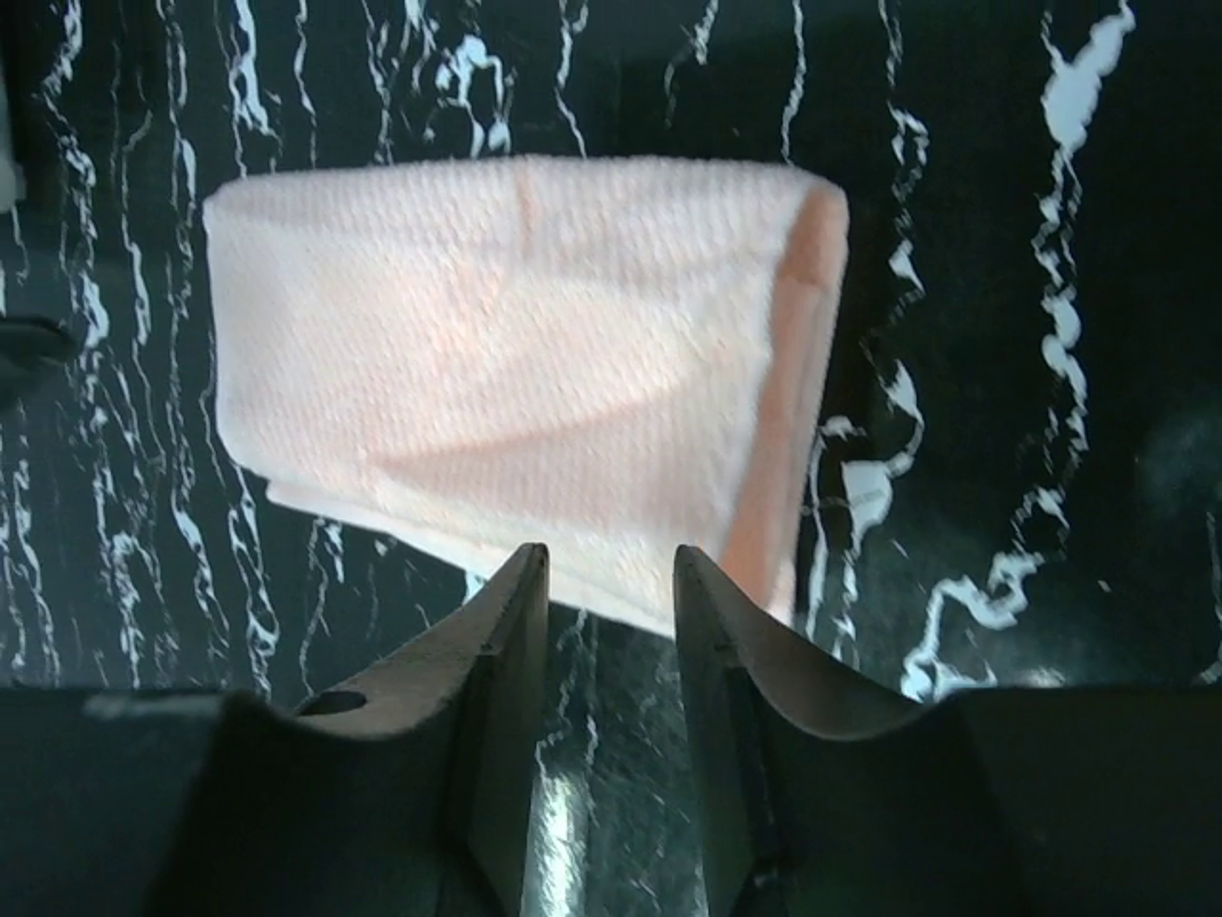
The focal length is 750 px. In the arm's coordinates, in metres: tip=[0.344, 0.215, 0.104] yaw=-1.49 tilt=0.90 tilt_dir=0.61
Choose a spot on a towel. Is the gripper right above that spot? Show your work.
Towel: at (493, 354)
Spot straight below the gripper: (744, 510)
Offset right in the picture ≈ -0.091 m
Offset up in the picture ≈ 0.044 m
Picture right, in the arm's axes = (cos(yaw), sin(yaw)) = (cos(-1.49), sin(-1.49)) = (0.081, -0.997)
Picture up, in the arm's axes = (-sin(yaw), cos(yaw)) = (0.997, 0.081)
Move = offset right · picture right + offset up · picture up = -0.091 · (0.081, -0.997) + 0.044 · (0.997, 0.081) = (0.036, 0.094) m
Target = tip + move = (0.344, 0.215) + (0.036, 0.094) = (0.380, 0.309) m
Distance to move = √(0.036² + 0.094²) = 0.101 m
Lined up (within 0.02 m)? 0.101 ≥ 0.02, so no
